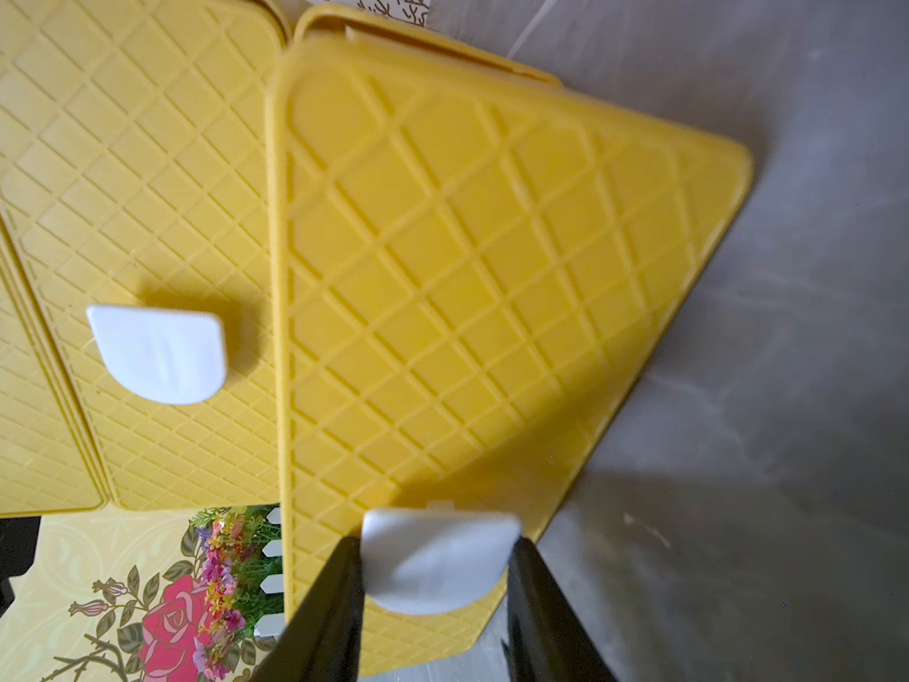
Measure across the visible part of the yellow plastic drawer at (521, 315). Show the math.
Physical size ~ 7.1 cm
Edges: (276, 324), (675, 310)
Size in the image = sqrt((675 - 276)**2 + (324 - 310)**2) = 399 px
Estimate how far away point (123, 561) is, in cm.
57.1
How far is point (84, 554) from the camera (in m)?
0.57
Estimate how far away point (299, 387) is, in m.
0.07
